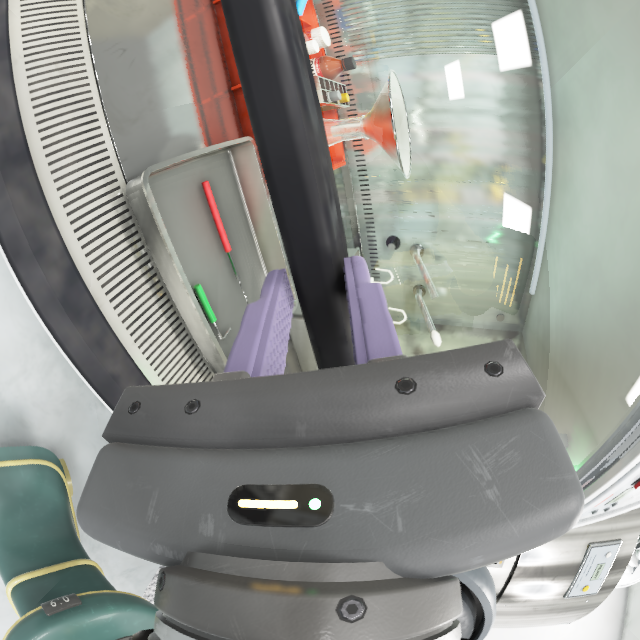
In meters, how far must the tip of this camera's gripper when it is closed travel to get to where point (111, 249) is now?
0.249

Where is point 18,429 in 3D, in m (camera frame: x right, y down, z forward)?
(-0.974, 0.354, 0.536)

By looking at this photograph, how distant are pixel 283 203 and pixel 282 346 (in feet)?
0.198

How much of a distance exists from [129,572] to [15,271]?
1582 mm

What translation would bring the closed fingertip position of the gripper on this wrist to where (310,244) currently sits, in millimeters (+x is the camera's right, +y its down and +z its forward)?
(-3, -12, -23)

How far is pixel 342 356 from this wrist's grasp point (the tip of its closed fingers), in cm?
4.8

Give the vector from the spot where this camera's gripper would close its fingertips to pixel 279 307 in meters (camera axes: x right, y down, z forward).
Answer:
(-0.016, 0.016, -0.027)

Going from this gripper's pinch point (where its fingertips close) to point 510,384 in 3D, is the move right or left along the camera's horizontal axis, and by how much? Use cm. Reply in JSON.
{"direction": "right", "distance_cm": 4.1}

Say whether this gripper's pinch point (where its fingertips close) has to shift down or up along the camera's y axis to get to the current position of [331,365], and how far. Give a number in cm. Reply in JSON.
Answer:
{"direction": "down", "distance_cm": 4.9}

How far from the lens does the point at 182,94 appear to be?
11.12 inches

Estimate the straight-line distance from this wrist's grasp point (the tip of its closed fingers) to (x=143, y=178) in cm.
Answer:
21.9

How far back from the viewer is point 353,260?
0.450ft

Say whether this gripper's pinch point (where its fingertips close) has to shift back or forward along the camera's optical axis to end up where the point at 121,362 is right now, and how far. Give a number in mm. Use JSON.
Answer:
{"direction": "forward", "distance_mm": 105}

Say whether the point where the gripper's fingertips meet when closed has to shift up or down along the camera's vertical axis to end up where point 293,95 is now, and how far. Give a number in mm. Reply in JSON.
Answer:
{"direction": "up", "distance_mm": 65}

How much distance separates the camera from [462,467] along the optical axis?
0.041 m

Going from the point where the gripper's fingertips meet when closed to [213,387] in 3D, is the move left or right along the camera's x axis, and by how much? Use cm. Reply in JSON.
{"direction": "left", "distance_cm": 2.6}

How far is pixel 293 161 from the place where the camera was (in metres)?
0.105

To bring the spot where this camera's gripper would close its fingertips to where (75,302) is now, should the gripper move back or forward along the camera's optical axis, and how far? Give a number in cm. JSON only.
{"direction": "forward", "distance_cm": 5.3}

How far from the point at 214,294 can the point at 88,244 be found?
0.201 metres

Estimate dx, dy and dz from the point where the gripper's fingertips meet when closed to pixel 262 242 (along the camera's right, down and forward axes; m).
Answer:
(-0.096, -0.110, 0.326)
